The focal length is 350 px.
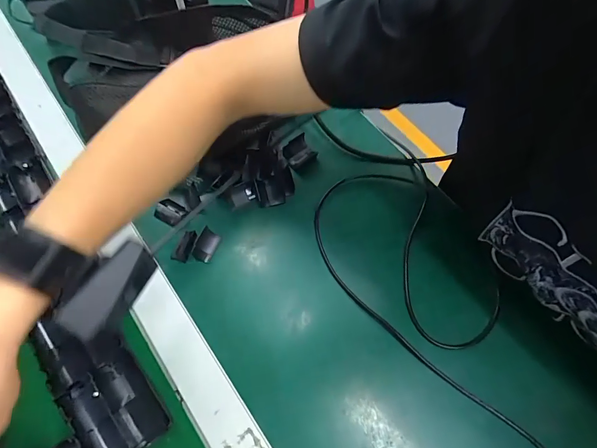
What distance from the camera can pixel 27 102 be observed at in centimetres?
42.9

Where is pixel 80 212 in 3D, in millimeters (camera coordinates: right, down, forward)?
(-159, -8, 250)

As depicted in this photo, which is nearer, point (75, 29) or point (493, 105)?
point (493, 105)

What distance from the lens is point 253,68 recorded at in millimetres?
257

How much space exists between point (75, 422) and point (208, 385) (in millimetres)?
109

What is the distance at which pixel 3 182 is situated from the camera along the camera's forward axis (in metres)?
0.366

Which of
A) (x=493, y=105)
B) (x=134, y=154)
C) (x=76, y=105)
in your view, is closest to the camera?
(x=134, y=154)

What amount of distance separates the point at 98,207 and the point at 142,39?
30.0 cm

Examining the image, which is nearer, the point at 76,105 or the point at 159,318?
the point at 159,318

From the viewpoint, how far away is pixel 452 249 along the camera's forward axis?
0.360 m

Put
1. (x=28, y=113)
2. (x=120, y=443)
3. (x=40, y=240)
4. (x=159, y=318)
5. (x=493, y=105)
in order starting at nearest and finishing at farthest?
(x=40, y=240) < (x=120, y=443) < (x=493, y=105) < (x=159, y=318) < (x=28, y=113)

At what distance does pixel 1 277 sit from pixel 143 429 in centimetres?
17.4

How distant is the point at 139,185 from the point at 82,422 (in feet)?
0.667

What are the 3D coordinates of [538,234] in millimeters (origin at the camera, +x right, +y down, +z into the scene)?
(182, 8, 273)

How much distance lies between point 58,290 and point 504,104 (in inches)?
14.66

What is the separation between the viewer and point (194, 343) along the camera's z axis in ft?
1.071

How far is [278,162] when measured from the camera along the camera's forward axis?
0.399 metres

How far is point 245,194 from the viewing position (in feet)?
1.256

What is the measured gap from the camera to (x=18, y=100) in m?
0.434

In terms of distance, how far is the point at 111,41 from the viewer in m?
0.438

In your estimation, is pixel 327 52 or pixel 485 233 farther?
pixel 485 233

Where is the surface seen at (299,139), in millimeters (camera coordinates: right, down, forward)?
(1, -99, 411)

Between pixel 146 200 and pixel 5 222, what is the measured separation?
200 mm
